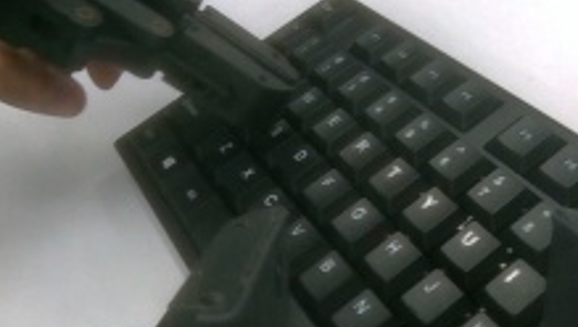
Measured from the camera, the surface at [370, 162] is 20.0 centimeters away.
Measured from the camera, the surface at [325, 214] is 19.4 centimeters away.
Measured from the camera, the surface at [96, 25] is 18.1 centimeters away.
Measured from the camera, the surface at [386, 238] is 17.9 centimeters away.
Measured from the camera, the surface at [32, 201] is 28.3 centimeters away.
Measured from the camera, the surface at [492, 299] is 15.1 centimeters away.
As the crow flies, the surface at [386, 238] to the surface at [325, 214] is 2.5 centimeters.
